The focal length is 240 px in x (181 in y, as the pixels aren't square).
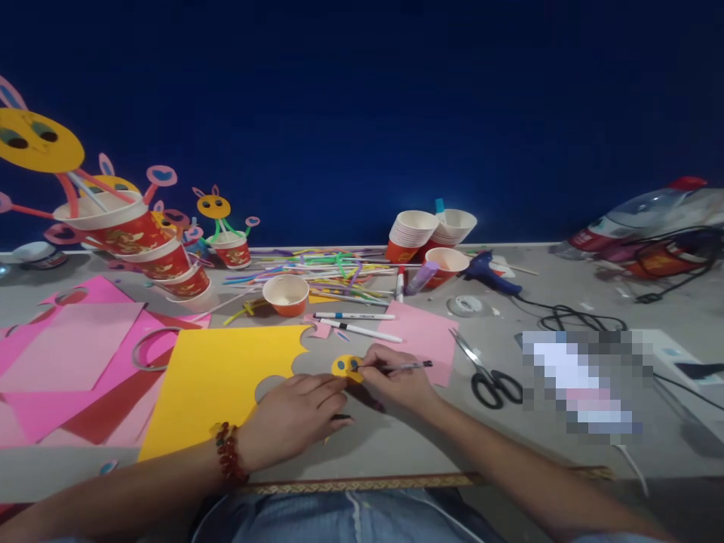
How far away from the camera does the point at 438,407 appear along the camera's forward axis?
0.998ft

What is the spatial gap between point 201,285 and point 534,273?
0.660 meters

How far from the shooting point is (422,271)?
419 mm

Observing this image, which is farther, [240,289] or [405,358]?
[240,289]

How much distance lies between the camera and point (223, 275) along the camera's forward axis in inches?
17.57

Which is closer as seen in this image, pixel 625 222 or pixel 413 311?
pixel 413 311

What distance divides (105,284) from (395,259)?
595 millimetres

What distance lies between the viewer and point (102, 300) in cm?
36.2

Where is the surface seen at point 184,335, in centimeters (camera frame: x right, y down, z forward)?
(-28.5, 13.7, 33.5)

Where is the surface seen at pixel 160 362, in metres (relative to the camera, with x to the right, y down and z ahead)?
(-0.307, 0.187, 0.314)

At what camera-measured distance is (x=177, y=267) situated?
0.888 feet

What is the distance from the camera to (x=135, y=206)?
0.192m

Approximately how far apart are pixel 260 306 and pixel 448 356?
0.327 meters

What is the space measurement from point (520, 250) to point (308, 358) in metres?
0.570

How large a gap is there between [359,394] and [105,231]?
15.71 inches

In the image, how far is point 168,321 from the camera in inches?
14.17

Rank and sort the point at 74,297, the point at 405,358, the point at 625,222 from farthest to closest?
1. the point at 625,222
2. the point at 74,297
3. the point at 405,358

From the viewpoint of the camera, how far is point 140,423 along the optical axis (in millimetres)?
262

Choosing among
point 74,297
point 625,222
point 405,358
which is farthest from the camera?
point 625,222

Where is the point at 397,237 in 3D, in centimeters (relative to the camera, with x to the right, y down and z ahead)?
(6.3, -8.4, 46.0)

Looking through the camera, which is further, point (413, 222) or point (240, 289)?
point (413, 222)

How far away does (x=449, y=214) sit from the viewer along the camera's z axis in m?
0.501

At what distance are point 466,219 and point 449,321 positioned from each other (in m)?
0.254
